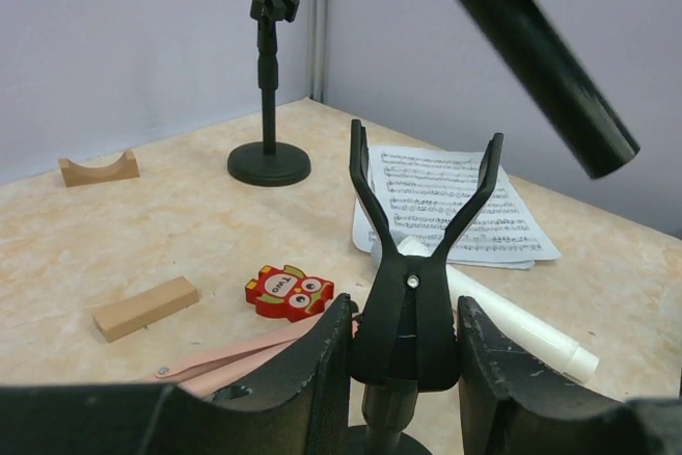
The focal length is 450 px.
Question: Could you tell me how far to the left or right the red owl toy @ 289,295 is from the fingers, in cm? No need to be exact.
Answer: 11 centimeters to the left.

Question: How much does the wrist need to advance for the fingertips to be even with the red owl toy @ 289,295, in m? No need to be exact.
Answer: Estimated 0.14 meters.

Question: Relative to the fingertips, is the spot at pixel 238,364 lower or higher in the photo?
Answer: In the photo, the spot at pixel 238,364 appears lower than the fingertips.

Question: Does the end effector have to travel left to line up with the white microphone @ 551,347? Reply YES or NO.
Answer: NO

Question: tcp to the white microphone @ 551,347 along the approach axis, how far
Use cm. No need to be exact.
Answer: Looks like 10 centimeters.

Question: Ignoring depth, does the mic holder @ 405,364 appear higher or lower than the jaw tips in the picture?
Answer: In the picture, the mic holder @ 405,364 appears lower than the jaw tips.

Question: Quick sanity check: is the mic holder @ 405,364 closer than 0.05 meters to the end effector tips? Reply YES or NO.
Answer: YES

